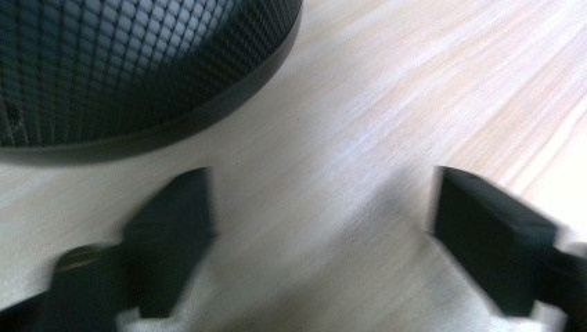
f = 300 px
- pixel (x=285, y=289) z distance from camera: 104 millimetres
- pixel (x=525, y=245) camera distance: 62 millimetres
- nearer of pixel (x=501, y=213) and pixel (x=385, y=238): Pixel (x=501, y=213)
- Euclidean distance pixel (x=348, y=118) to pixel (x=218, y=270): 84 millimetres
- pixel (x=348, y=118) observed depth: 137 millimetres
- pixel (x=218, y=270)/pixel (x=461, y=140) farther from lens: Pixel (x=461, y=140)
